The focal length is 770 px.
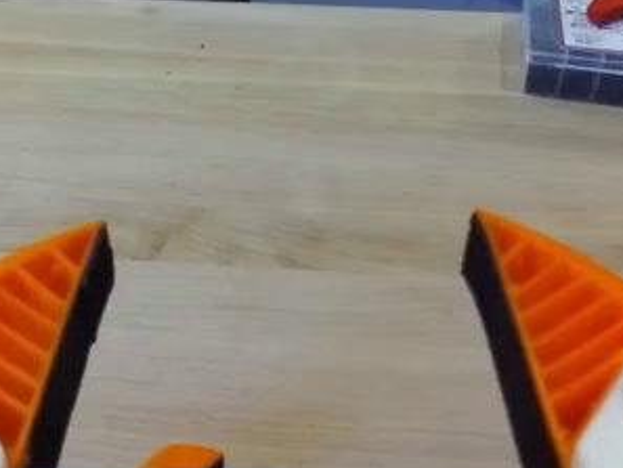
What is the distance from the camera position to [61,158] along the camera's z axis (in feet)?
1.528

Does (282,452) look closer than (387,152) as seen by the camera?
Yes

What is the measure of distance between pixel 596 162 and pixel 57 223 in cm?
32.6

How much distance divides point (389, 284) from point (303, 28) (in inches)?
11.23

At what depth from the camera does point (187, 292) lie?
0.388 m

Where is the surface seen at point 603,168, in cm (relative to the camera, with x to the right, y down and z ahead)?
(17.9, -4.1, 47.9)

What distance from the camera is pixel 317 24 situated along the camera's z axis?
60.9 centimetres

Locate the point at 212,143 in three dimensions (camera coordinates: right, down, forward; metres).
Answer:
(-0.063, -0.058, 0.483)

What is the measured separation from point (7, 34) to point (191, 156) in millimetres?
223

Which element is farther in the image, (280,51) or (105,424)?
(280,51)

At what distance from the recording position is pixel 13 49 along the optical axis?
564 mm

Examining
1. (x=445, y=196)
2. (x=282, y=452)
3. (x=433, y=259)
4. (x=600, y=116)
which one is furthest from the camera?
(x=600, y=116)

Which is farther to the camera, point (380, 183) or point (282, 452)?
point (380, 183)

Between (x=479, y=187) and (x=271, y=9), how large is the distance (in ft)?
0.870

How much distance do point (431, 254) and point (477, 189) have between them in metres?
0.066

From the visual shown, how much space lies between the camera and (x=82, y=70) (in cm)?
54.4

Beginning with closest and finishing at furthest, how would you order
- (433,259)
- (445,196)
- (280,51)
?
(433,259)
(445,196)
(280,51)

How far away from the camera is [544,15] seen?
56.0 cm

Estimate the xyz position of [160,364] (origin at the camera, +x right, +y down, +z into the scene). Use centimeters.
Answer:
(-7.0, 6.0, 35.4)

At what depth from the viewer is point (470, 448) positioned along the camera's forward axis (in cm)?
33.1

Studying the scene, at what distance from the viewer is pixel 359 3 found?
59.41 inches

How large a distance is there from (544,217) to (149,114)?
0.258 metres

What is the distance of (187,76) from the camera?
54.4cm
